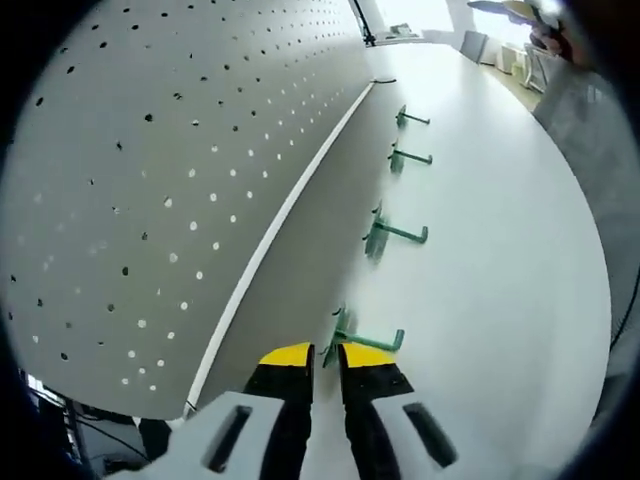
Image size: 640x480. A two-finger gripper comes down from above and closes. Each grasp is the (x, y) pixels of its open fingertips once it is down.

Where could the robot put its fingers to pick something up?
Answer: [[357, 228], [410, 218]]

